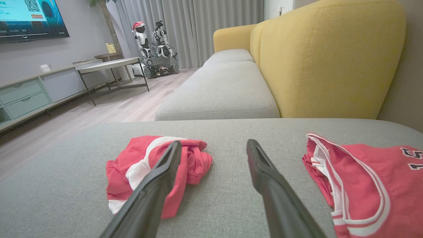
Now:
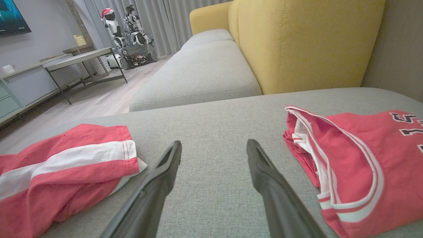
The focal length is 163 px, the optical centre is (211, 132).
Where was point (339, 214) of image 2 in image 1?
[349, 228]
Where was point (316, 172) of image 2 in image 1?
[331, 193]
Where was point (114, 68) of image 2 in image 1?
[137, 76]
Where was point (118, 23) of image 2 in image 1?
[146, 36]
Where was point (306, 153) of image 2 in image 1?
[322, 176]
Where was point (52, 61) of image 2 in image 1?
[84, 65]
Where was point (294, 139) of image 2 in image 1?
[313, 162]
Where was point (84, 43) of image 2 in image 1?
[114, 51]
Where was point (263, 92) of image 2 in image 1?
[281, 114]
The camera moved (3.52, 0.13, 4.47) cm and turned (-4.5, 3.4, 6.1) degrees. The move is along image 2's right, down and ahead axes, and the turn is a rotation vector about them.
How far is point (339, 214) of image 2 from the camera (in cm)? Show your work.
In image 1: (349, 228)
Lens distortion: too large to triangulate
Estimated depth ≈ 14.4 cm
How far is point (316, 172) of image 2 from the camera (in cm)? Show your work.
In image 1: (331, 193)
Lens distortion: small
With the camera's turn undone = (331, 193) rotated by (4.5, -3.4, -6.1) degrees = (319, 165)
Disparity in y = 165 - 172 = -7 px, too small to triangulate
Estimated depth ≈ 19.7 cm
